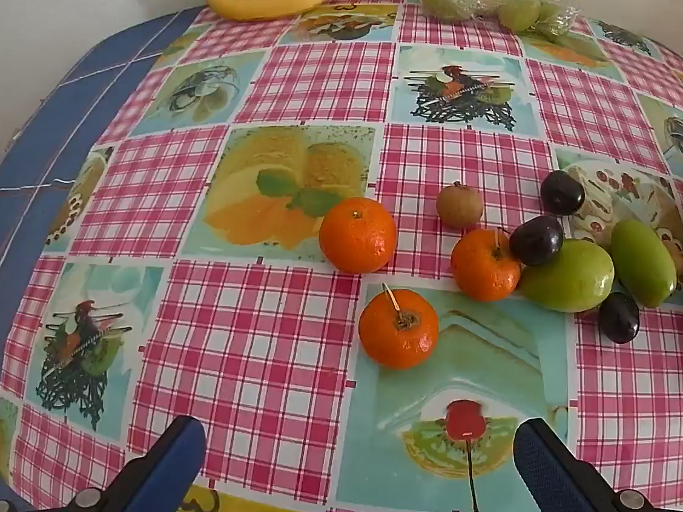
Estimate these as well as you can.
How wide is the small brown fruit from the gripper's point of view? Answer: Something like 27mm.
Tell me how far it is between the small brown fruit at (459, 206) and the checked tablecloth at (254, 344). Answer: They're about 135mm apart.
